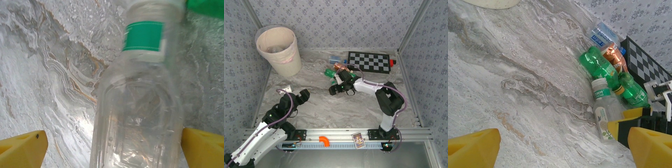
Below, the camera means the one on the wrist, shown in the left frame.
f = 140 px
In this image, the depth of pixel [99, 12] is roughly 0.152 metres.
The distance between the camera and pixel [18, 95] comes out to 0.192 metres.
The distance from the camera to pixel [190, 124] exceeds that to pixel [199, 156] by 0.045 metres.
